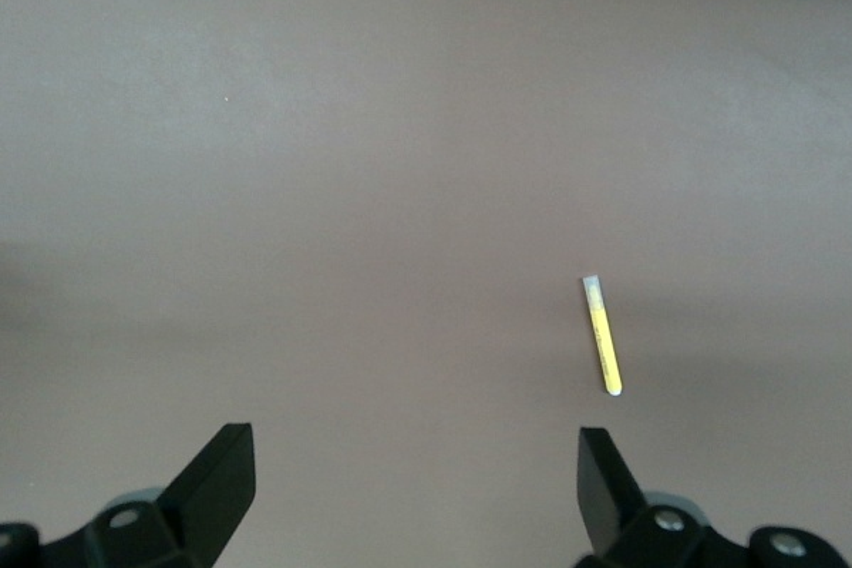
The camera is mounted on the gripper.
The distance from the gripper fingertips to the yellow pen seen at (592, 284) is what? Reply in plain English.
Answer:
My estimate: 17.2 in.
